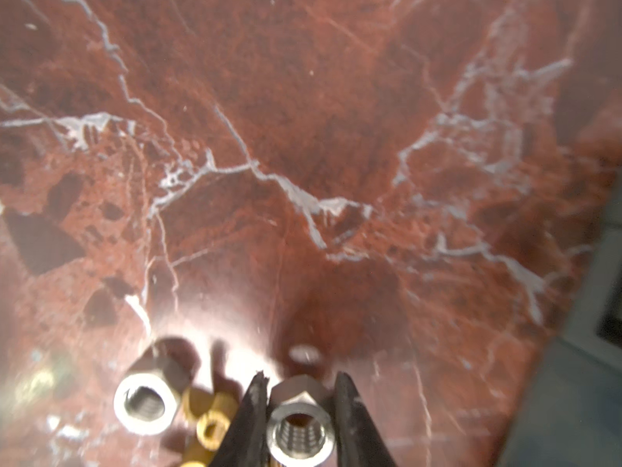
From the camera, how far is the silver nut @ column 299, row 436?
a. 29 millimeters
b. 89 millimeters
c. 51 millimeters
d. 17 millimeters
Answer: b. 89 millimeters
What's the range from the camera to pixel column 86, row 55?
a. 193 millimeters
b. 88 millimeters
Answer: b. 88 millimeters
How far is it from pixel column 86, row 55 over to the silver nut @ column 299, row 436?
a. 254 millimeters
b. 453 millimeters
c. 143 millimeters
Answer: c. 143 millimeters
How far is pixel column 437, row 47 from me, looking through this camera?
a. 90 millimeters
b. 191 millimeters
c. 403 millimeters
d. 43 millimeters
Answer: a. 90 millimeters
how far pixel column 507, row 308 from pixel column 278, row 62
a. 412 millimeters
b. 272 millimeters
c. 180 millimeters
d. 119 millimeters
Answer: d. 119 millimeters
